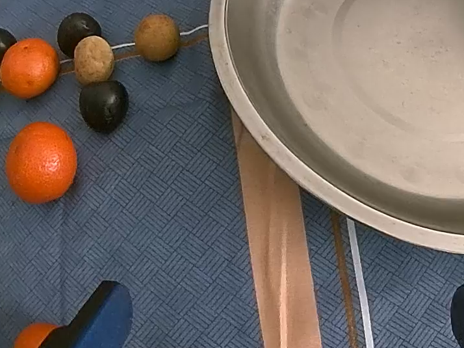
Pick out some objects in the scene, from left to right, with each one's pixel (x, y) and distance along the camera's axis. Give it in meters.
- black oval fruit: [76, 26], 0.187 m
- black oval fruit: [103, 106], 0.173 m
- brown round longan: [156, 38], 0.181 m

